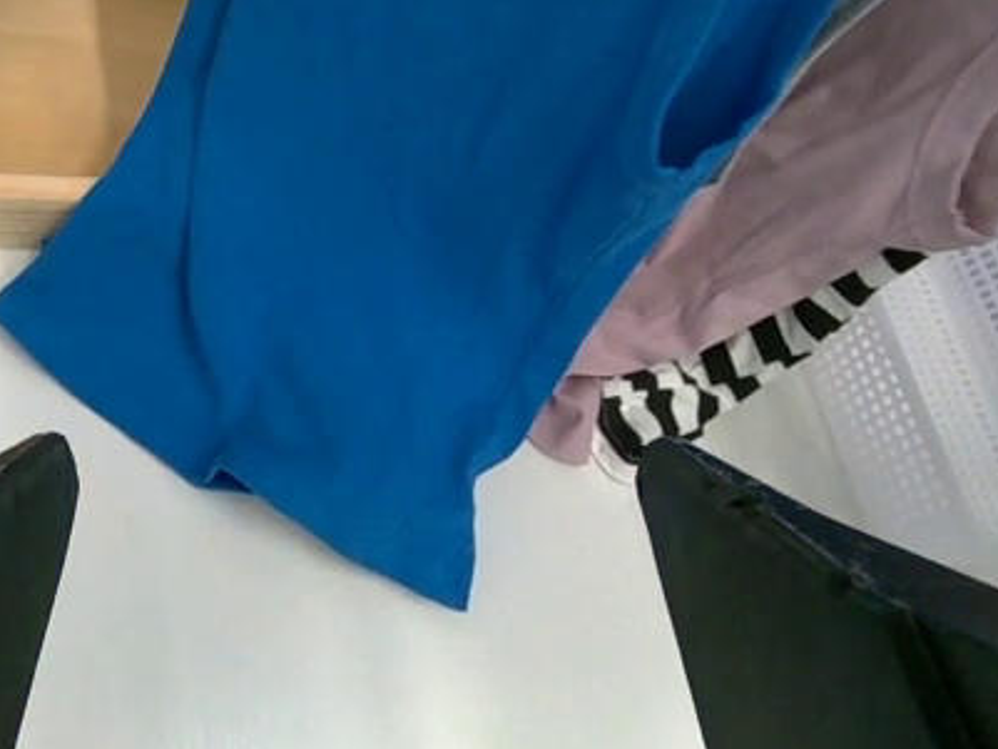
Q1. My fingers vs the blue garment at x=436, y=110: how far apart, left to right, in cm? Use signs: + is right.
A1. 3.1

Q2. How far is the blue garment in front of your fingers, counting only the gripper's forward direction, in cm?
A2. 32.9

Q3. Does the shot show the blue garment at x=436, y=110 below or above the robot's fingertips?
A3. above

